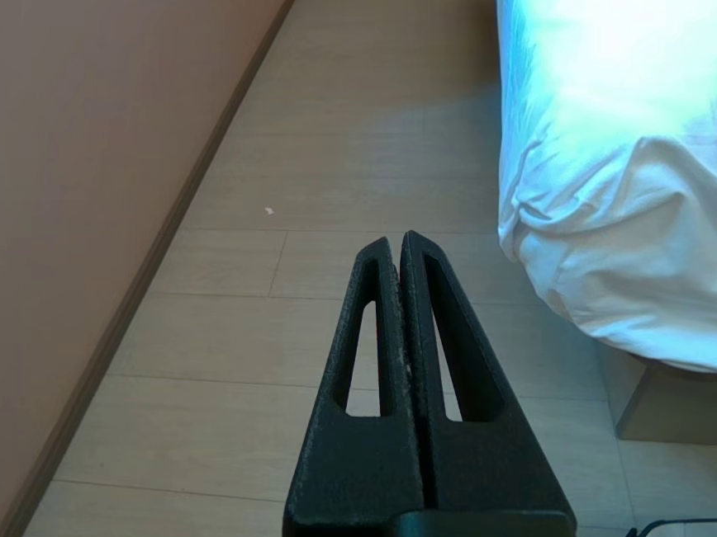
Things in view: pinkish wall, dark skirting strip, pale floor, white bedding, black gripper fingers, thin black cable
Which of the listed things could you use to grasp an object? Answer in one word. Gripper
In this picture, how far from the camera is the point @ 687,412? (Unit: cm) 71.3
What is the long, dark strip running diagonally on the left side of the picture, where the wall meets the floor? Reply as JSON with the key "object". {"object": "baseboard"}
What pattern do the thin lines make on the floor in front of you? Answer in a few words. Plank-like seams
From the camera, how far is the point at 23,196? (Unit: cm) 77.8
